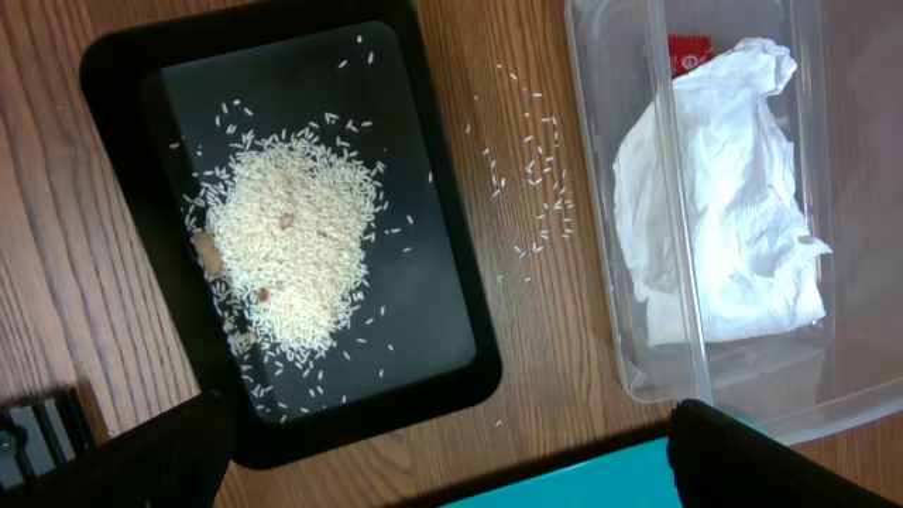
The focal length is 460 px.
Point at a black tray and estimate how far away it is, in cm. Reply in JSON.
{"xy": [256, 54], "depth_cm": 28.8}
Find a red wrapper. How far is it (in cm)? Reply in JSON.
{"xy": [692, 50], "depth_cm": 28.8}
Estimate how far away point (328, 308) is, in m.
0.320
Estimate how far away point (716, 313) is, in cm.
34.9
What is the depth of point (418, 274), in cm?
32.8
